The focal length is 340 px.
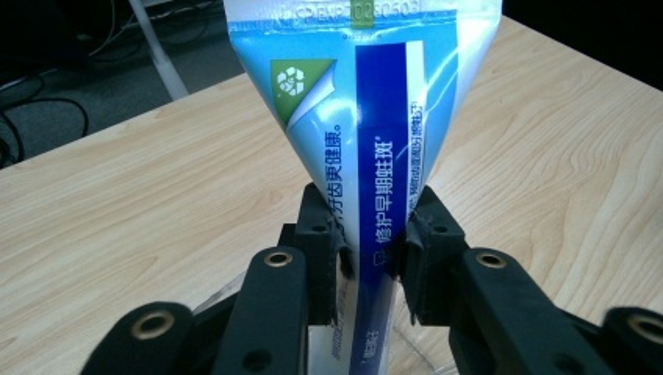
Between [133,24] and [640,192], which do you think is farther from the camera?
[133,24]

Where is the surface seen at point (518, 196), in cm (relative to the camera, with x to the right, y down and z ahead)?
(16.3, 0.7, 29.5)

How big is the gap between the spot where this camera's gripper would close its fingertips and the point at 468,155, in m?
0.24

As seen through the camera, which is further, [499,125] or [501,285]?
[499,125]

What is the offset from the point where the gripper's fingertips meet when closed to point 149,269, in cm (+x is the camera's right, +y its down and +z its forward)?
(-14.9, 5.5, 14.4)

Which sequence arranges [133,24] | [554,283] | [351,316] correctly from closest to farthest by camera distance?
[351,316] < [554,283] < [133,24]

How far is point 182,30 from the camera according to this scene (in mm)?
1627

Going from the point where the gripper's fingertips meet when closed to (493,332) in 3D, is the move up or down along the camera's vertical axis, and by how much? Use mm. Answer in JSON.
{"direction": "down", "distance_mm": 17}

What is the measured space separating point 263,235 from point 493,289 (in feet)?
0.75

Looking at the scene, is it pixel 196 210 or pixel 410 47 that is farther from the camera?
pixel 196 210

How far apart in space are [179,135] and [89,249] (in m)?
0.13

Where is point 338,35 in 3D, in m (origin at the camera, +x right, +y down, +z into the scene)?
(0.001, -0.031, 0.069)

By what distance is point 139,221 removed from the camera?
283 millimetres

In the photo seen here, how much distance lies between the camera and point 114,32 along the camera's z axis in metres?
1.50

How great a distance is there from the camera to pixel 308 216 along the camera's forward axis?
0.08 metres

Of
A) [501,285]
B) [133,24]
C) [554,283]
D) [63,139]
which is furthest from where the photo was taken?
[133,24]

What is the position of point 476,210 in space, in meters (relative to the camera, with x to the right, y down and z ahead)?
(0.122, 0.019, 0.286)

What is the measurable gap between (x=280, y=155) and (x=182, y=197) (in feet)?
0.31

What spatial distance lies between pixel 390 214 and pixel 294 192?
219 millimetres

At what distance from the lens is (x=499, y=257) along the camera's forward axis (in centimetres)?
7.3

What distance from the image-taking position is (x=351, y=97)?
0.239ft

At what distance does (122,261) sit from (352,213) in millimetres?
249

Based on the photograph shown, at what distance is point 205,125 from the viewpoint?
1.145ft

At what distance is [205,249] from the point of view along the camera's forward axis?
268mm

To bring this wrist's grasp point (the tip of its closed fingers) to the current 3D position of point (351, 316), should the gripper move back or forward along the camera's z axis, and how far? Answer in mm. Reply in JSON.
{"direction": "back", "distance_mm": 21}

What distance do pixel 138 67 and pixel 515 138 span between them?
158.2 cm

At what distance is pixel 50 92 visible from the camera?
135.9cm
